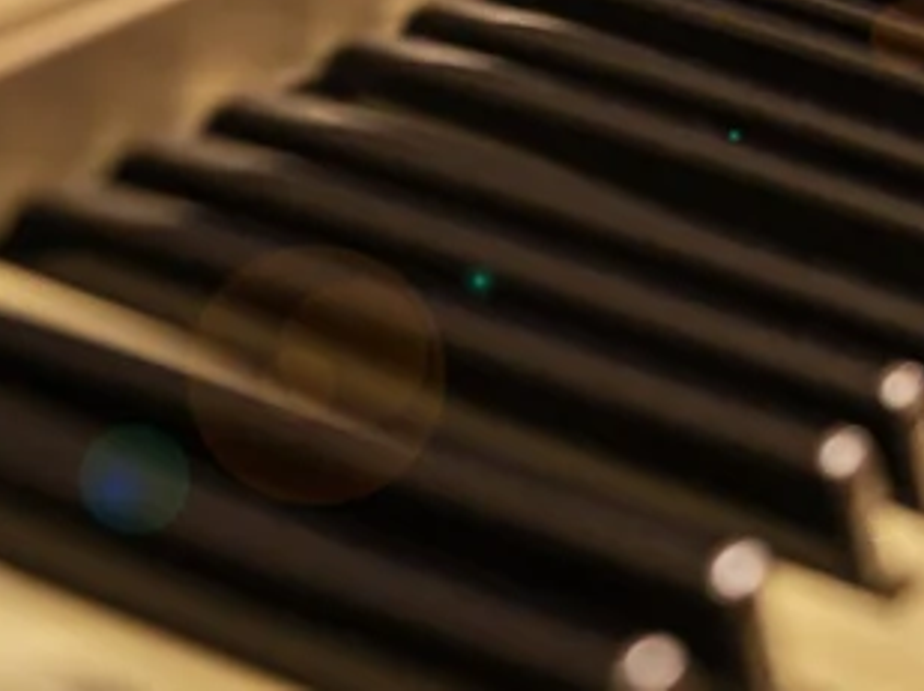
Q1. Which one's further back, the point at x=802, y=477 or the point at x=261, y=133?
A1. point at x=261, y=133

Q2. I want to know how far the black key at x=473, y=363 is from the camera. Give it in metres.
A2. 0.345

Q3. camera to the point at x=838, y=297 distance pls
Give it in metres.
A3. 0.372

